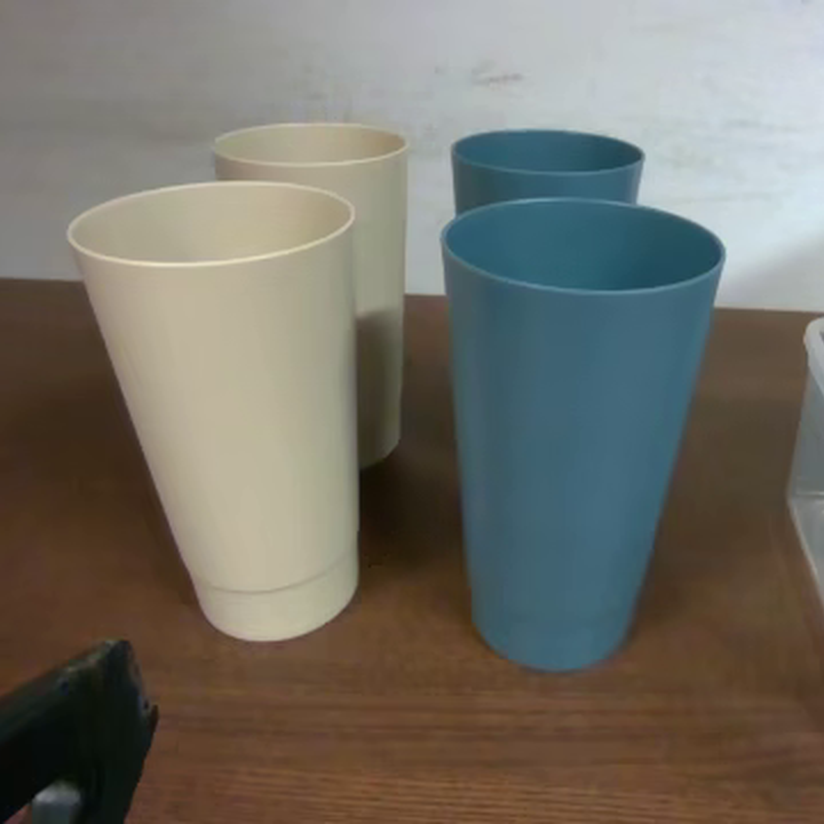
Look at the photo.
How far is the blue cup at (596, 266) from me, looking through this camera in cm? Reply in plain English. The camera is separated from the blue cup at (596, 266) by 28.0 centimeters.
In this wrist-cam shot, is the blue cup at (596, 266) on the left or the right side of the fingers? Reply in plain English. With the gripper as reference, the blue cup at (596, 266) sits to the right.
